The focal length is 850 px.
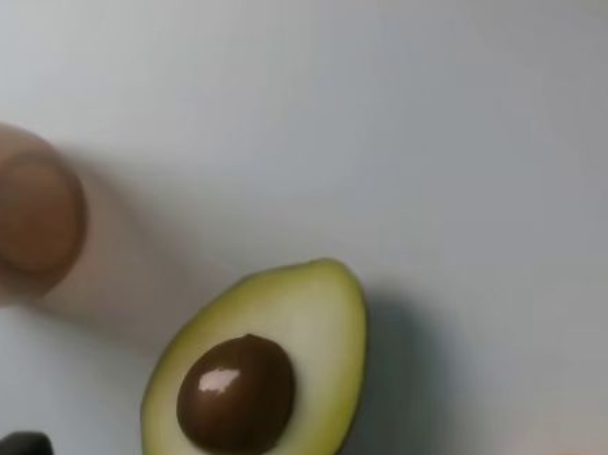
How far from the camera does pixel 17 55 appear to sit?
1.040ft

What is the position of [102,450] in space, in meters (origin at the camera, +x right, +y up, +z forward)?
(-0.071, -0.079, 0.309)

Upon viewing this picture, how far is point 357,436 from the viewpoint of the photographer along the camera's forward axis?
28.4 centimetres

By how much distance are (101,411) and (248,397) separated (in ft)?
0.289

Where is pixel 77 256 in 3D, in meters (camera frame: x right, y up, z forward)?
(-0.080, -0.010, 0.309)

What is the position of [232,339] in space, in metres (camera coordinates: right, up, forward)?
(-0.022, -0.034, 0.260)

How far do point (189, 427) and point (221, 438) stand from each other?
10 millimetres

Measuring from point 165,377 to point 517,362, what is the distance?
11.1 centimetres

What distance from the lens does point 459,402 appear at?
27.4cm

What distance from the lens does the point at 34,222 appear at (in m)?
0.273

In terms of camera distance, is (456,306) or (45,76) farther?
(45,76)

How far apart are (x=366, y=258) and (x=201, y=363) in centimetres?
6.6

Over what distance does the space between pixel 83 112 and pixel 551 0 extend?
16.5 cm

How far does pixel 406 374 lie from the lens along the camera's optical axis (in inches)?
10.99

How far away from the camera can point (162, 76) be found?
0.302m

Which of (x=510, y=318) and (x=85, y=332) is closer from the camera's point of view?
(x=510, y=318)

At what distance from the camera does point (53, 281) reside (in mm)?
305

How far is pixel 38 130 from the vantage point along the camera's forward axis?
0.315 m

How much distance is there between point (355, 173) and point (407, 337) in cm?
5.7

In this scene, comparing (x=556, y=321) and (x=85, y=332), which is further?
(x=85, y=332)

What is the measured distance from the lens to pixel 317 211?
287 millimetres
